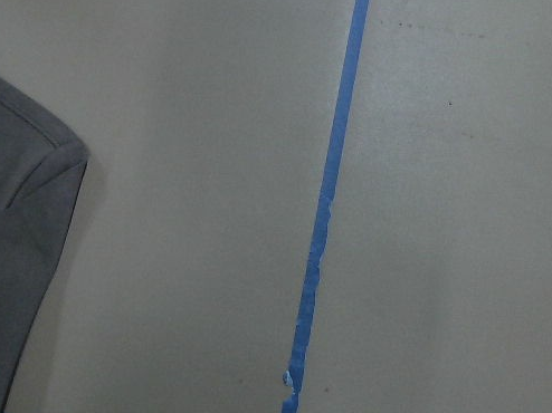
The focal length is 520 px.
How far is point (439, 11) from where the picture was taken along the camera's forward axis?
389 millimetres

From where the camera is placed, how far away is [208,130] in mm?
372

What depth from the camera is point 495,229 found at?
1.157 ft

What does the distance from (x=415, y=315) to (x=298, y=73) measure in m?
0.190

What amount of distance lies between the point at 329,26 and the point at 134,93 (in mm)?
155

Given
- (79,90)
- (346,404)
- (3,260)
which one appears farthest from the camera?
(79,90)

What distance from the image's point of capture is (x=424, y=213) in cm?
35.6

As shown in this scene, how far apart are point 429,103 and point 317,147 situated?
0.290 feet

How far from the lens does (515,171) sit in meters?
0.361

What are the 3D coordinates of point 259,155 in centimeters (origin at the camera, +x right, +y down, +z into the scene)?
(-1.2, -3.6, 36.7)

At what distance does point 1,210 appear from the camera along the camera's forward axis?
1.187 feet

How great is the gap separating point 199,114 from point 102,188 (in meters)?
0.087

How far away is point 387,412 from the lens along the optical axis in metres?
0.329

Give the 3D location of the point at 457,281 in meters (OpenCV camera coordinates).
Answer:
(0.121, 0.050, 0.346)

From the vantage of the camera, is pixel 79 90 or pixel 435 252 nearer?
pixel 435 252

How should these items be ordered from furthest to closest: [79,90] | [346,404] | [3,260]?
[79,90] → [3,260] → [346,404]

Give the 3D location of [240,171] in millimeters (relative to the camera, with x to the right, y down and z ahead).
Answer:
(-25, -25, 365)

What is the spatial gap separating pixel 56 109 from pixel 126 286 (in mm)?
142

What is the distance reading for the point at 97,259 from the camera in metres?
0.354

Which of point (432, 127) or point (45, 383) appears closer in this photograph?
point (45, 383)

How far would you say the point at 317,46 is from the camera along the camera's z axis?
1.262ft

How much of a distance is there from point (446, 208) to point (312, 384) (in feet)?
0.487

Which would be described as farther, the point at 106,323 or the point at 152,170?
the point at 152,170
